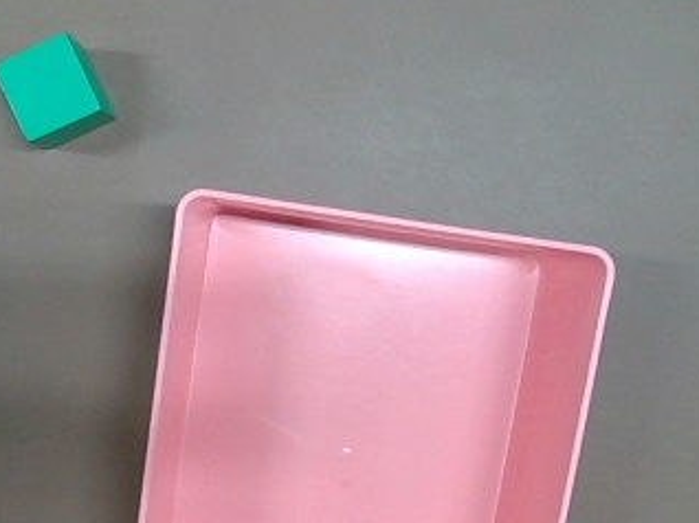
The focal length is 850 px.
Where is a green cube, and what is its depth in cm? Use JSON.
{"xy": [53, 88], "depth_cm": 49.7}
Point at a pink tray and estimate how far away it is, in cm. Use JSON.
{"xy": [370, 401], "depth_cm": 57.2}
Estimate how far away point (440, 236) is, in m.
0.527
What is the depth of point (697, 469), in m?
0.581
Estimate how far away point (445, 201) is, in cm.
55.5
